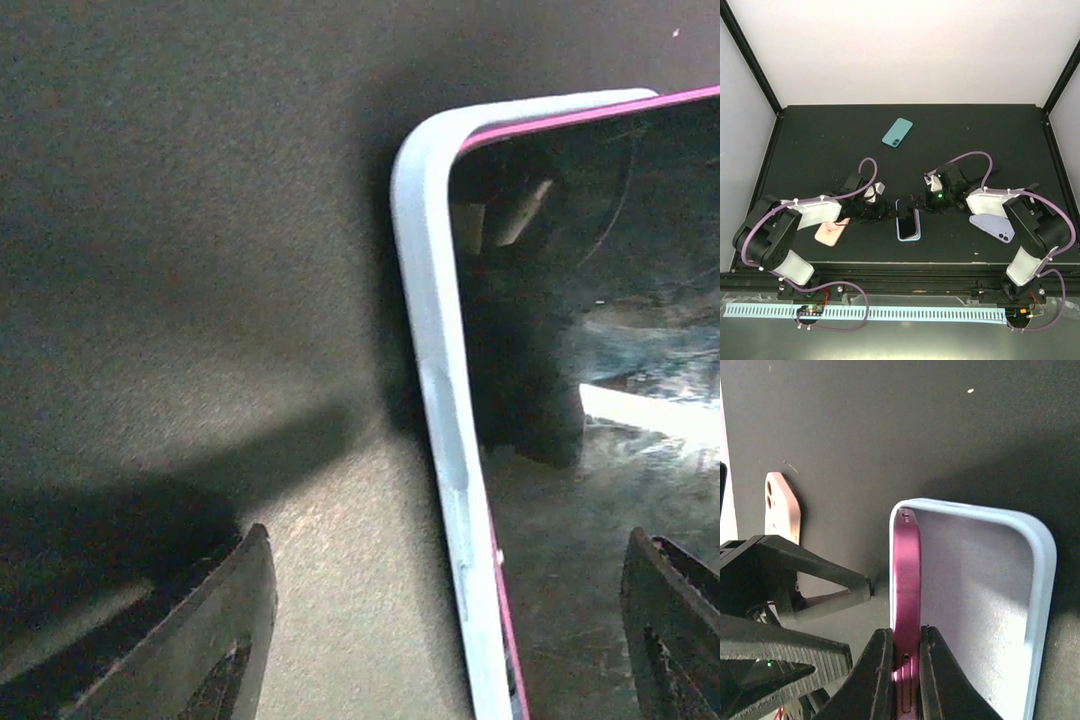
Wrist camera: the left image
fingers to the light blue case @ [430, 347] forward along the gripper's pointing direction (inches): 0.9
